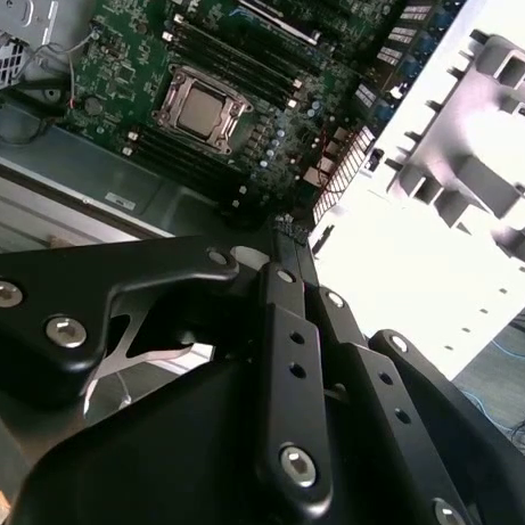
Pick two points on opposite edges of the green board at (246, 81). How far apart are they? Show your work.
Real span ≈ 29.2 cm
Endpoints: (89, 46), (348, 104)
Span in pixels = √((348 - 89)² + (104 - 46)²) = 265 px
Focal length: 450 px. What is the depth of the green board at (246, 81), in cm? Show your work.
Distance = focal length · real span / span in pixels = 450 · 29.2 / 265 = 49.6 cm
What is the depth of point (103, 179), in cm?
48.3
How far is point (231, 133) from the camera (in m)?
0.528
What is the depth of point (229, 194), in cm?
56.5
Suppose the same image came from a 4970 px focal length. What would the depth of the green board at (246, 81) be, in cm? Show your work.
Distance = focal length · real span / span in pixels = 4970 · 29.2 / 265 = 547.6 cm
